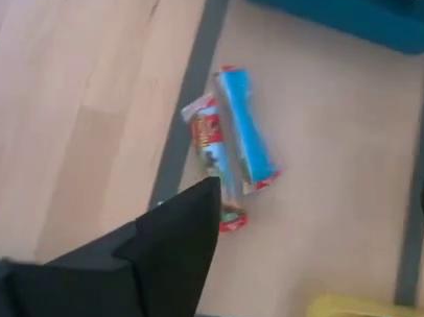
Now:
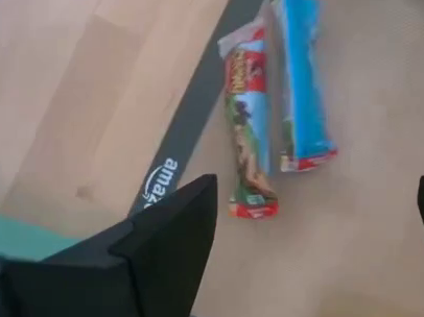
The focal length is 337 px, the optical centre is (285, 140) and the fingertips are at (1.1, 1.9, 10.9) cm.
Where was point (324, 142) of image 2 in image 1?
[270, 168]
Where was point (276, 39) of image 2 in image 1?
[223, 102]
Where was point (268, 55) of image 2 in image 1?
[220, 115]
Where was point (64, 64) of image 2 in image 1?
[63, 146]
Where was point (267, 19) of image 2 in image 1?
[215, 89]
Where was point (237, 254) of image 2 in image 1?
[224, 260]
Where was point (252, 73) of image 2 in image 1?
[212, 130]
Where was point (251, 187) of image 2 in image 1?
[226, 208]
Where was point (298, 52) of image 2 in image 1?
[240, 109]
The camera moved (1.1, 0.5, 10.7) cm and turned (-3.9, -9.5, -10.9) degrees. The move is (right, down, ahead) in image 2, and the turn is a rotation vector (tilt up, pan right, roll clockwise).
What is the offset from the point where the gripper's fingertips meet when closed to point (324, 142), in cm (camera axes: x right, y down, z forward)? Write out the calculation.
Same point in image 1: (270, 168)
Lens distortion: small
Without the rotation = (270, 168) rotated by (3.9, 9.5, 10.9) degrees = (323, 147)
Parallax in y = 147 - 142 = 5 px, too small to triangulate
Depth by eye: about 23.2 cm
Right of the camera = (x - centre x) * depth / focal length = (324 - 285) * 23.2 / 337 = 2.7 cm
Down from the camera = (y - centre y) * depth / focal length = (142 - 140) * 23.2 / 337 = 0.1 cm
From the fingertips = (right, down, depth) - fingertips = (2.7, 0.1, 23.2) - (1.1, 1.9, 10.9) = (1.6, -1.8, 12.3) cm
Would the fingertips close on that exact spot? no
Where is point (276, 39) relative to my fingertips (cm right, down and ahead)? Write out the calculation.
Same point in image 1: (223, 102)
Lens distortion: small
Without the rotation = (223, 102) rotated by (3.9, 9.5, 10.9) degrees = (289, 74)
Parallax in y = 74 - 39 = 35 px
Pixels from centre = 74 - 140 = -66 px
Depth = (focal length * move down - pixels from centre * move ahead) / parallax = (337 * 0.5 - (-66) * 10.7) / 35 = (168.5 - (-706.2)) / 35 = 874.7 / 35 = 25.0 cm
Right of the camera = (x - centre x) * depth / focal length = (276 - 285) * 25.0 / 337 = -0.7 cm
Down from the camera = (y - centre y) * depth / focal length = (39 - 140) * 25.0 / 337 = -7.5 cm
From the fingertips = (right, down, depth) - fingertips = (-0.7, -7.5, 25.0) - (1.1, 1.9, 10.9) = (-1.8, -9.4, 14.1) cm
Would the fingertips close on that exact spot? no
